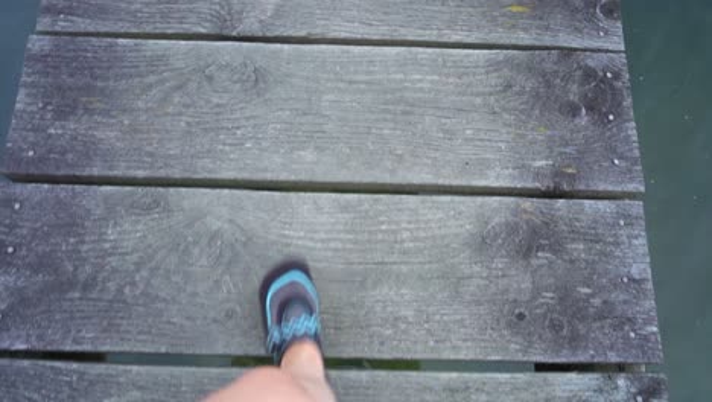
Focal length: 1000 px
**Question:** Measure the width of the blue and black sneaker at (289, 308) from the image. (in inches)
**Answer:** Probably around 4.1 inches.

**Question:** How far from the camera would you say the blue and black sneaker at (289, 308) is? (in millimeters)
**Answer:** Somewhere near 1855 millimeters.

